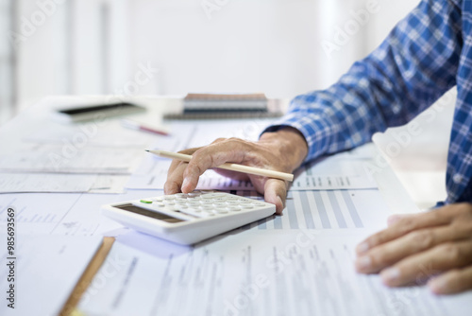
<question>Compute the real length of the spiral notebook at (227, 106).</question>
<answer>approx. 20.0 centimetres</answer>
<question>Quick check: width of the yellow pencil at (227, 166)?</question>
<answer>approx. 0.7 centimetres</answer>
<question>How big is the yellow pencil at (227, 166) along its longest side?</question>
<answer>approx. 17.4 centimetres</answer>
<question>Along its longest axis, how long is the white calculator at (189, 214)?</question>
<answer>approx. 17.6 centimetres</answer>
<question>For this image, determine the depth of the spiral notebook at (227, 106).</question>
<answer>approx. 136.9 centimetres</answer>
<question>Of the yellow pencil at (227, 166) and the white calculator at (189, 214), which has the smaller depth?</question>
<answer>the white calculator</answer>
